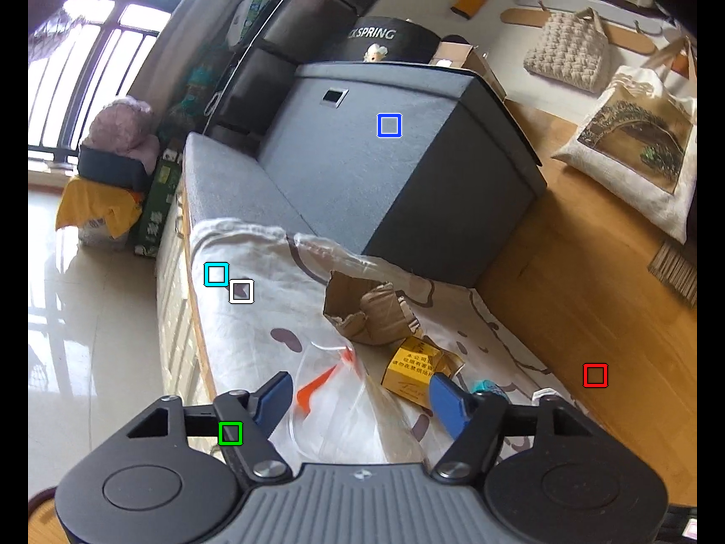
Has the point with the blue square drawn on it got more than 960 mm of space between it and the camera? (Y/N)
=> N
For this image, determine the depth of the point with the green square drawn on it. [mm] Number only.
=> 73
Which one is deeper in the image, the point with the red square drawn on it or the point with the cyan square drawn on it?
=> point with the red square drawn on it
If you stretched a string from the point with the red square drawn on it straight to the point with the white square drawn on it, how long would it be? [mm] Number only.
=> 636
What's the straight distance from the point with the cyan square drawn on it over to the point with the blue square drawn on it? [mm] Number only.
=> 375
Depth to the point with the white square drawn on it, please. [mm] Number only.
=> 259
